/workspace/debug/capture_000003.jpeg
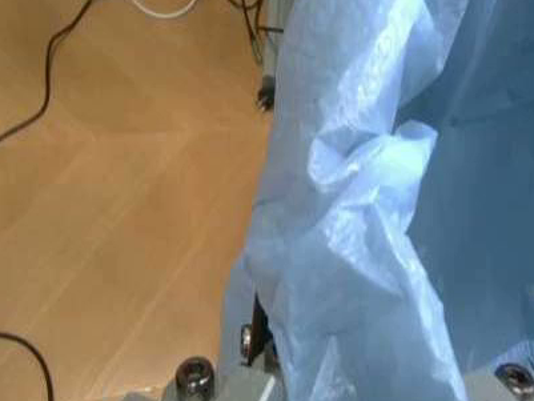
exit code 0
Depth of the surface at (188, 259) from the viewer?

80.8 cm

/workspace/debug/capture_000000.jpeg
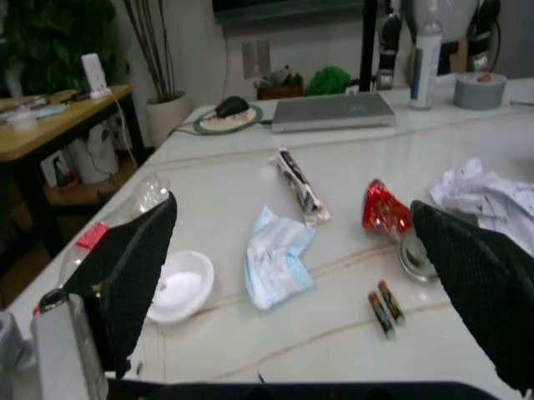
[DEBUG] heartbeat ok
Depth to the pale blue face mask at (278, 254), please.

36.1 cm

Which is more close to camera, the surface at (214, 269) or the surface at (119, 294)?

the surface at (119, 294)

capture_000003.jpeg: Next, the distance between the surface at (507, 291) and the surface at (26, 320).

75.3 cm

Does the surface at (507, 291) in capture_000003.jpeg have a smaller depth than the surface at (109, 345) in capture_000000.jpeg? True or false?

false

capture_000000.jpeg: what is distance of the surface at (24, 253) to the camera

185.1 cm

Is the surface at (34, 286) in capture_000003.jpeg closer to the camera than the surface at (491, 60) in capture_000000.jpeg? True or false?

true

